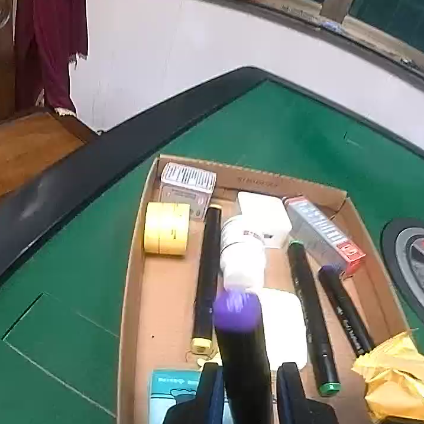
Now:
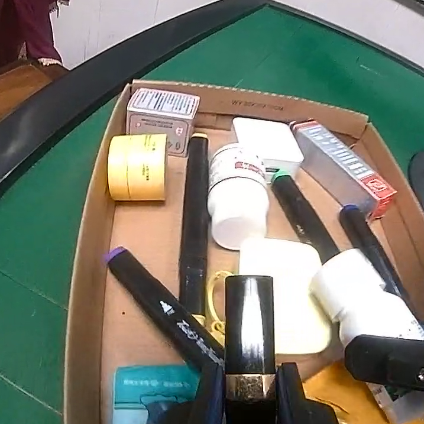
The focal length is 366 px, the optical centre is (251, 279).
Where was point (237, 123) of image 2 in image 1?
[241, 196]
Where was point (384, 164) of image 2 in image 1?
[357, 233]
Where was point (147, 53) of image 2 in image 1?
[167, 125]
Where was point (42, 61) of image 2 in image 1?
[58, 110]
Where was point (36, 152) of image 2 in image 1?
[79, 205]
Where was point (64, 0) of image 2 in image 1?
[83, 53]
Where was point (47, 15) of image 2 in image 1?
[66, 66]
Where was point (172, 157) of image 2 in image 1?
[193, 221]
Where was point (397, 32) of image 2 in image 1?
[387, 101]
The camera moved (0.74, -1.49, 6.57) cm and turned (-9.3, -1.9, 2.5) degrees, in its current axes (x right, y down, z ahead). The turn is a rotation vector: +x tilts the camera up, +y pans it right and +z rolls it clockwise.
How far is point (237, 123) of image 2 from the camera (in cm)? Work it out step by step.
Match in image 1: (241, 196)
Lens distortion: too large to triangulate
Estimated depth: about 24.8 cm
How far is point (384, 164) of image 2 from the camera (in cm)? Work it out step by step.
Match in image 1: (357, 233)
Lens distortion: too large to triangulate
Estimated depth: about 26.7 cm
